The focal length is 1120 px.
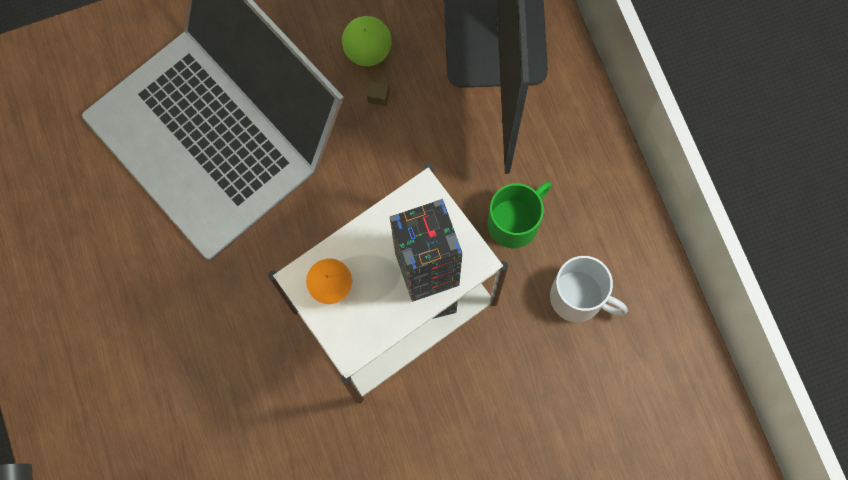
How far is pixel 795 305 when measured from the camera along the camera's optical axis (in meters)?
2.58

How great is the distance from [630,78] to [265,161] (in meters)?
0.61

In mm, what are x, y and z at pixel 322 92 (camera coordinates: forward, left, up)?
(1690, 153, 223)

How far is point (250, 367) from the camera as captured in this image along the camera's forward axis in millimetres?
1774

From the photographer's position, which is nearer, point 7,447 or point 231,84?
point 231,84

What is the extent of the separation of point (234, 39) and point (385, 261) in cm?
49.9

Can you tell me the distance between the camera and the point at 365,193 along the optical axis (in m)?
1.84

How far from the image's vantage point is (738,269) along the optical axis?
5.367 ft

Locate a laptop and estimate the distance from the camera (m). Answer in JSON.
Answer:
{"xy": [220, 122], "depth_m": 1.862}

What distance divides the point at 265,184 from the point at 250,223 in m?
0.07

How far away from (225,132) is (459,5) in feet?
1.48

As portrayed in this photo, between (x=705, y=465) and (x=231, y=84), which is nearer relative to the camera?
(x=705, y=465)

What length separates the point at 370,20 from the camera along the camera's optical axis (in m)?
1.84

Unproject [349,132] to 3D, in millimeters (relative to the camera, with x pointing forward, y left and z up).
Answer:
(1868, 124, 179)

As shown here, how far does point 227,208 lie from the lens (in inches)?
71.88

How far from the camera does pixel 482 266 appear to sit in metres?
1.54

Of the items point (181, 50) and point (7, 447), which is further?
point (7, 447)

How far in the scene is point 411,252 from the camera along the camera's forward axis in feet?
4.41

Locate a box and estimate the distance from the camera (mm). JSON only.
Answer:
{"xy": [427, 249], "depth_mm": 1346}
